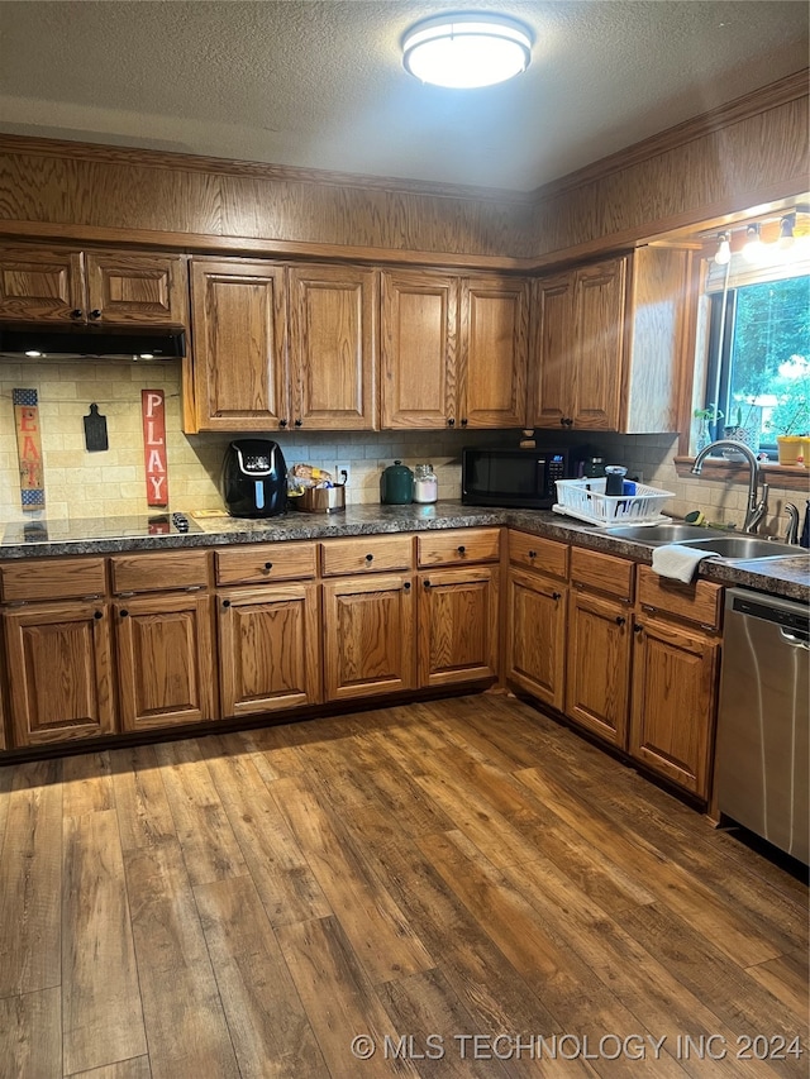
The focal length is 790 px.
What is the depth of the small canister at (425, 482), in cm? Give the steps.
Opposite edges: (425, 464), (425, 504)
Actual size: about 21.0 cm
Size in pixels = 504 - 464 = 40 px
Depth = focal length * actual size / size in pixels = 790 * 21.0 / 40 = 414.8 cm
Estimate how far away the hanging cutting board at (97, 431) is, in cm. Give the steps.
Opposite edges: (93, 403), (97, 452)
Actual size: about 22.8 cm
Size in pixels = sqrt((97 - 93)^2 + (452 - 403)^2) = 49 px
Depth = focal length * actual size / size in pixels = 790 * 22.8 / 49 = 367.6 cm
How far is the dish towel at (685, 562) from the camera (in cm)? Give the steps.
Opposite edges: (651, 566), (720, 554)
Actual size: about 23.9 cm
Size in pixels = sqrt((720 - 651)^2 + (566 - 554)^2) = 70 px
Depth = focal length * actual size / size in pixels = 790 * 23.9 / 70 = 269.7 cm
